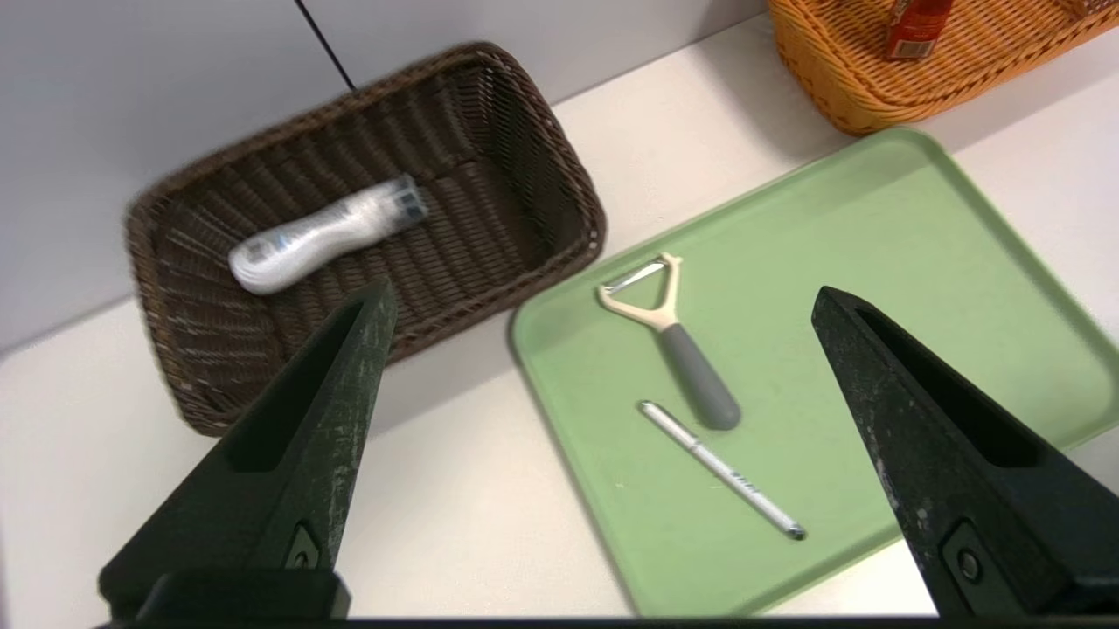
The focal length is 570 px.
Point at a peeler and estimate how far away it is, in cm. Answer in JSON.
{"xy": [720, 413], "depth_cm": 39.6}
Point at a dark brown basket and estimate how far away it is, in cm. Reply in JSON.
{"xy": [452, 123], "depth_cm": 45.5}
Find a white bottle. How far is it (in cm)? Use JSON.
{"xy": [289, 250], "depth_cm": 42.9}
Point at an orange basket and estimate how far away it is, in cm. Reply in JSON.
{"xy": [872, 93], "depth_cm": 41.8}
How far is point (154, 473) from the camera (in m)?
0.439
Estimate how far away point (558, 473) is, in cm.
41.3
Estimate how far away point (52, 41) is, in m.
0.299
